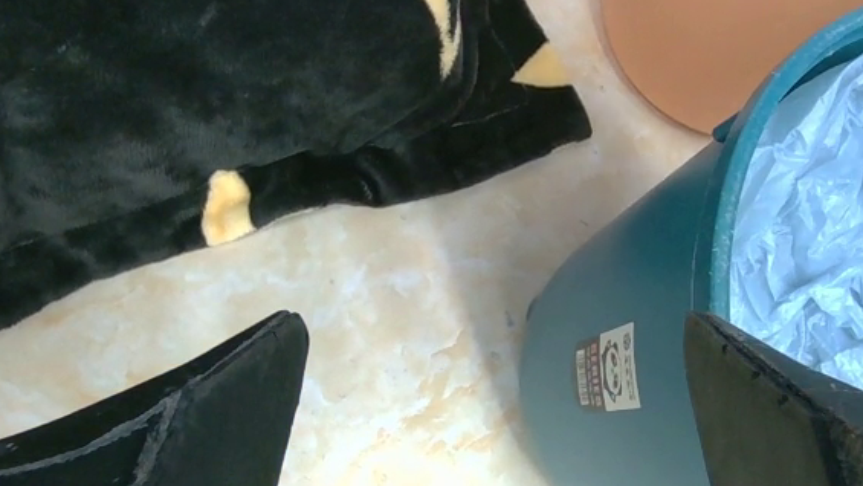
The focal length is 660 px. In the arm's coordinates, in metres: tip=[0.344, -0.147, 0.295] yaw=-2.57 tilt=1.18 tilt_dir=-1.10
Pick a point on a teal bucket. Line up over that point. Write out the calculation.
Teal bucket: at (617, 456)
Going straight down, the gripper lands at: (391, 403)
Error right in the image ≈ 0.082 m
Error up in the image ≈ -0.030 m
Image right, in the arm's axes = (cos(yaw), sin(yaw)) = (cos(-2.57), sin(-2.57)) = (-0.841, -0.541)
Image up, in the arm's axes = (-sin(yaw), cos(yaw)) = (0.541, -0.841)
Move = error right * image right + error up * image up = 0.082 * (-0.841, -0.541) + (-0.030) * (0.541, -0.841) = (-0.085, -0.019) m
Target = tip + move = (0.344, -0.147) + (-0.085, -0.019) = (0.259, -0.166) m
Length of the move = sqrt((-0.085)^2 + (-0.019)^2) = 0.087 m
Lined up already (within 0.02 m)? 0.087 >= 0.02, so no
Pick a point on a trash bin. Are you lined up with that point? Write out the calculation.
Trash bin: at (604, 379)
Going straight down, the gripper lands at: (391, 403)
Error right in the image ≈ 0.073 m
Error up in the image ≈ 0.001 m
Image right, in the arm's axes = (cos(yaw), sin(yaw)) = (cos(-2.57), sin(-2.57)) = (-0.841, -0.541)
Image up, in the arm's axes = (-sin(yaw), cos(yaw)) = (0.541, -0.841)
Move = error right * image right + error up * image up = 0.073 * (-0.841, -0.541) + 0.001 * (0.541, -0.841) = (-0.061, -0.040) m
Target = tip + move = (0.344, -0.147) + (-0.061, -0.040) = (0.283, -0.187) m
Length of the move = sqrt((-0.061)^2 + (-0.040)^2) = 0.073 m
Lined up (within 0.02 m)? 0.073 >= 0.02, so no
